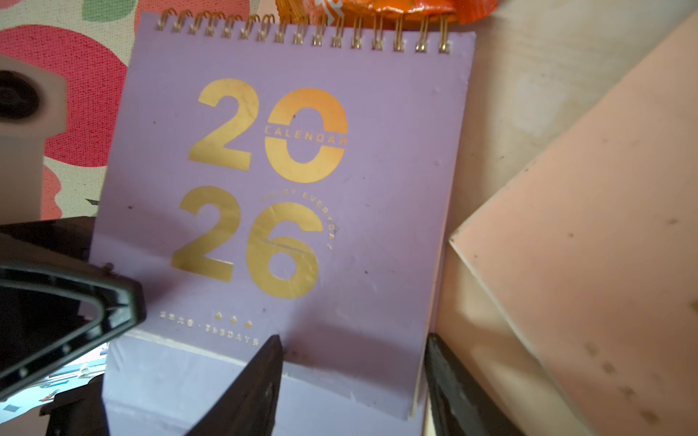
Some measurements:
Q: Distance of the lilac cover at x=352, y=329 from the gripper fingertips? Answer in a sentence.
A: The separation between the fingertips and the lilac cover at x=352, y=329 measures 0.9 cm.
